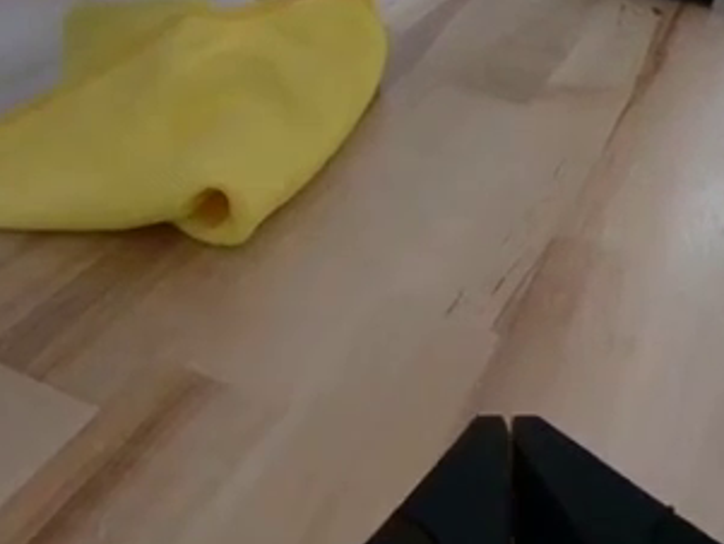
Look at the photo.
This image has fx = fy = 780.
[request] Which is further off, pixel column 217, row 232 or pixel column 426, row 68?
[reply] The more distant is pixel column 426, row 68.
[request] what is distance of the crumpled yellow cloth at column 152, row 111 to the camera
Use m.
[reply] That's 0.308 m.
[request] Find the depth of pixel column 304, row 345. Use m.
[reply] Depth: 0.261 m.
